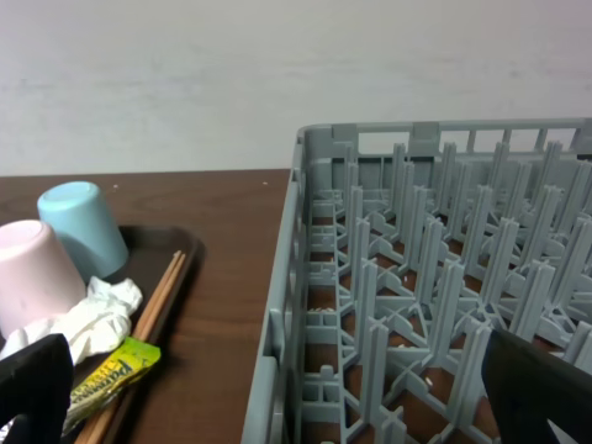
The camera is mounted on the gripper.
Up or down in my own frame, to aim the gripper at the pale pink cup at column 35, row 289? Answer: The gripper should go down.
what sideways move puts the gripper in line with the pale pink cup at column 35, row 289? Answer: 0.20 m left, approximately.
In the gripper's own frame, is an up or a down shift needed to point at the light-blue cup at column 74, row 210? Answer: Move the gripper down.
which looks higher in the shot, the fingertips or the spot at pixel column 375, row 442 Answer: In the shot, the fingertips appear higher than the spot at pixel column 375, row 442.
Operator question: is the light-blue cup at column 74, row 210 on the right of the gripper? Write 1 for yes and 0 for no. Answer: 0
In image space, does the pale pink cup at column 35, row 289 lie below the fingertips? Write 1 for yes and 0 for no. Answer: 0.
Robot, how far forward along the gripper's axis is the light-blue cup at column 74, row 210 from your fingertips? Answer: 0.26 m from the fingertips.
